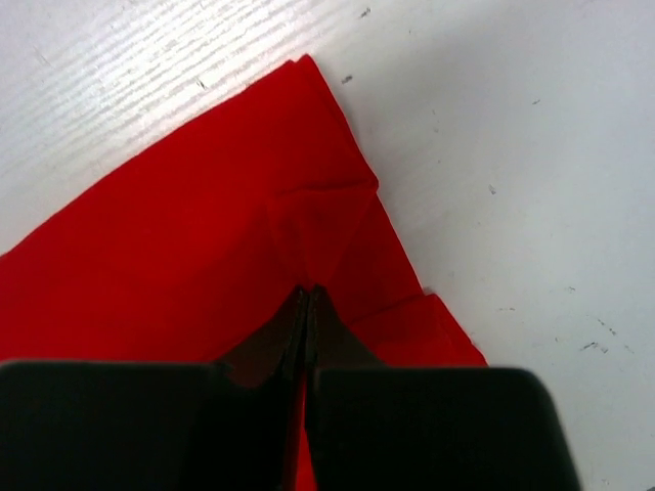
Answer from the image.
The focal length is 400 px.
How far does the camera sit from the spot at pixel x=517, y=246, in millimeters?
The spot at pixel x=517, y=246 sits about 176 millimeters away.
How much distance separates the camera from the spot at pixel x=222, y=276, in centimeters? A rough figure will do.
Depth: 17 centimeters.
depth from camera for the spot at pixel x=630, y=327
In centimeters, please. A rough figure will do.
About 20 centimeters.
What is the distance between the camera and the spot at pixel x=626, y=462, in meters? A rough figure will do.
Estimated at 0.24 meters.
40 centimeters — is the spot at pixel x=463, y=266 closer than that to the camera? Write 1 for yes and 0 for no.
1
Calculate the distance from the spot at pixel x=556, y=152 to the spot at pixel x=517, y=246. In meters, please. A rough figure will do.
That's roughly 0.04 meters.
